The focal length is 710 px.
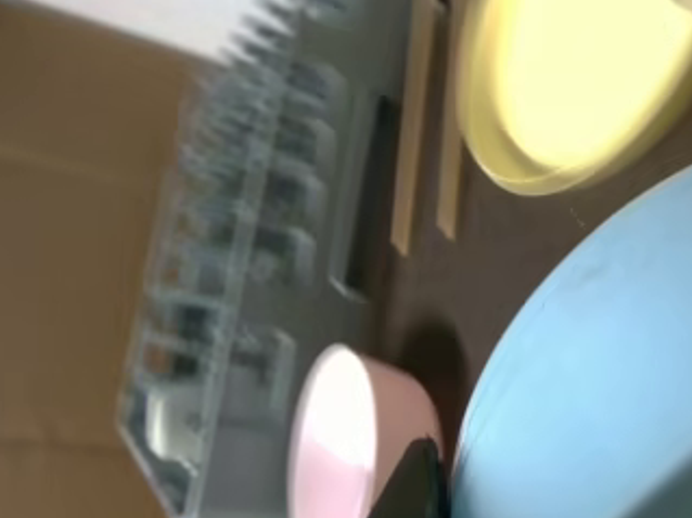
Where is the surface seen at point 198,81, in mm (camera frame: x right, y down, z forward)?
(-227, -281, 1145)

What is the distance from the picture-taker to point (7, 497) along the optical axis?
101.6 cm

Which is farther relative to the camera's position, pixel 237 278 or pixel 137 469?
pixel 137 469

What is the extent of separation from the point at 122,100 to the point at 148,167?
106 mm

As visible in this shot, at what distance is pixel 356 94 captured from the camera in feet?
1.653

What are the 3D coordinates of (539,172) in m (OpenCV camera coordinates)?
(0.093, -0.042, 0.328)

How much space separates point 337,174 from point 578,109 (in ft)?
0.706

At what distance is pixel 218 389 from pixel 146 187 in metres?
0.705

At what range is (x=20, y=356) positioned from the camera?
3.383 feet

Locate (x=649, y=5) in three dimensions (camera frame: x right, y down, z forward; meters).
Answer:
(0.128, -0.108, 0.280)

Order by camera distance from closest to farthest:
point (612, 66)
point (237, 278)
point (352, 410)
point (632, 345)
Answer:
point (632, 345) < point (612, 66) < point (352, 410) < point (237, 278)

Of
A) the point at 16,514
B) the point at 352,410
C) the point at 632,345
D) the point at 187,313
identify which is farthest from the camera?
the point at 16,514

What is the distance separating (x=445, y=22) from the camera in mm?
476

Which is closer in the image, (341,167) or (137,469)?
(341,167)

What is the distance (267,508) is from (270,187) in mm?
208

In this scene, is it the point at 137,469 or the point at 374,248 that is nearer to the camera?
the point at 374,248

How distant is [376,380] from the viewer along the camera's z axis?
1.220 feet

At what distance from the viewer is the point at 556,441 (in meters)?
0.072

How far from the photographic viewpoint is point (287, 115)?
49.2 centimetres

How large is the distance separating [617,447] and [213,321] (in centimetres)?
88.2

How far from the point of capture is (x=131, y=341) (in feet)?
3.554

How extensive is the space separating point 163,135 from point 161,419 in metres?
0.629

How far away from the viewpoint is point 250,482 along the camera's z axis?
1.514 feet
